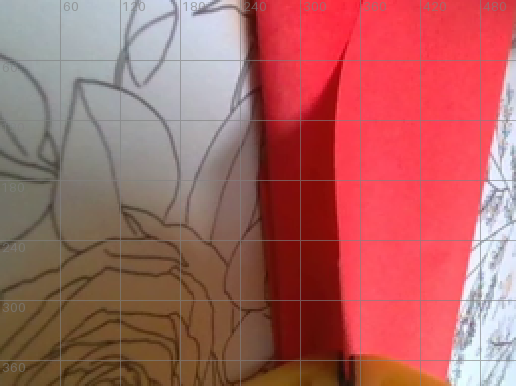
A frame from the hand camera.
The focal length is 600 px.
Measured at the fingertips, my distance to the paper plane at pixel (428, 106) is 50 mm.
